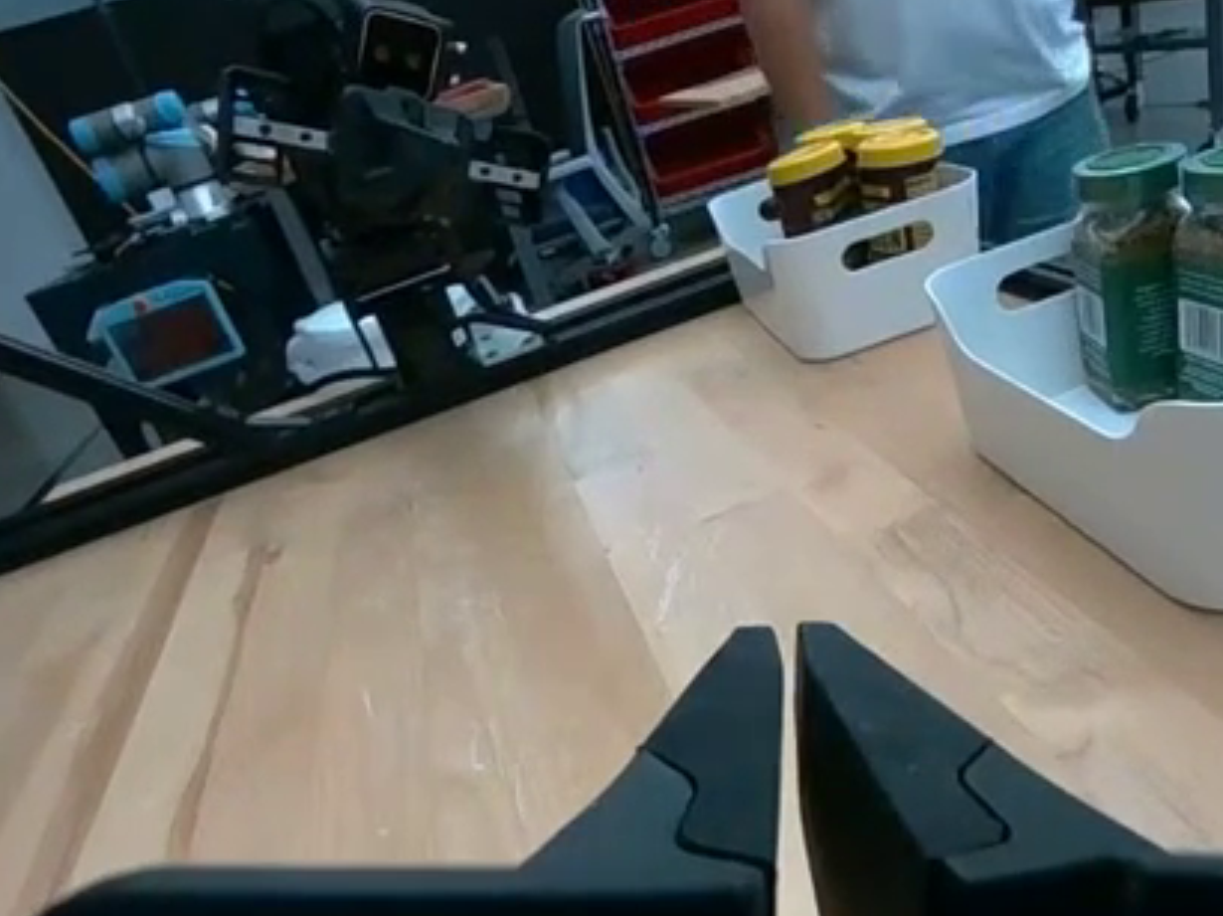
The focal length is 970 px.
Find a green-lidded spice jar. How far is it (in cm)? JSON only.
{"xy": [1123, 177], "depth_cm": 38.8}
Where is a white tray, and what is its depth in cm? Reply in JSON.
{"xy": [1209, 490], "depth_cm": 29.0}
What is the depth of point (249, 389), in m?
2.711
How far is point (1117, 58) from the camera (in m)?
4.073
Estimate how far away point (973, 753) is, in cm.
7.2
